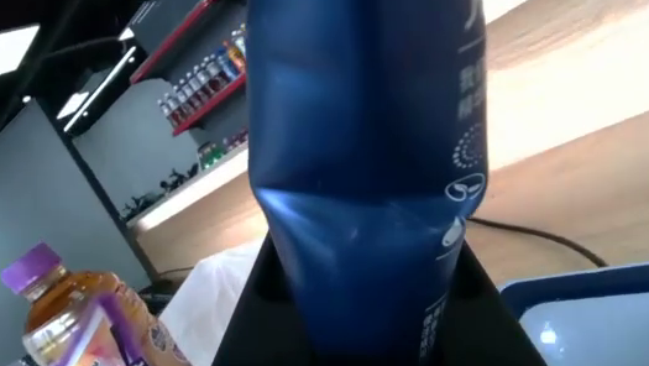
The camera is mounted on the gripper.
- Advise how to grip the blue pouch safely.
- Grip it gently but firmly, since the soft packaging could crumple or burst if squeezed too hard.
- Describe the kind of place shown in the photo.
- An indoor room with shelves and wood-look panels
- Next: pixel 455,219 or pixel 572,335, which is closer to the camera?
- Pixel 455,219.
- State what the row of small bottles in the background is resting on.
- The small bottles are standing on a red-edged shelf on the wall.
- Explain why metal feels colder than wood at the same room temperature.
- Metal conducts heat away from your skin faster than wood does, so it feels colder.
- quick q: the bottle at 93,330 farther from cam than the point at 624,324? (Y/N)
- Y.
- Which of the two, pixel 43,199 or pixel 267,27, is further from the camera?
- Pixel 43,199.
